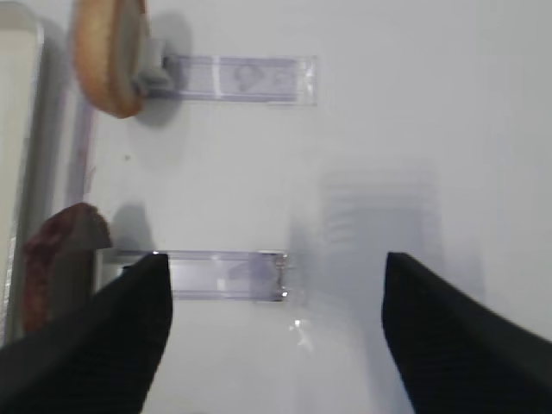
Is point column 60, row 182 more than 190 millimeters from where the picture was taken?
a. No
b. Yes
b.
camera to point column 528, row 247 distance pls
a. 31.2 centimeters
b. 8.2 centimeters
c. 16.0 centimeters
a.
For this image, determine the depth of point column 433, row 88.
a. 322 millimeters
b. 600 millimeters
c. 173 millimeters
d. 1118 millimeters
a.
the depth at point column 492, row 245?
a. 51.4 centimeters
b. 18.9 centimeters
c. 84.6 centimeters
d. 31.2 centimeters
d.
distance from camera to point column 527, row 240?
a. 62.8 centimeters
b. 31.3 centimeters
b.
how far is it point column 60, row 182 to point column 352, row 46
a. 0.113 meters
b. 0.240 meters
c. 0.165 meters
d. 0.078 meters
b.
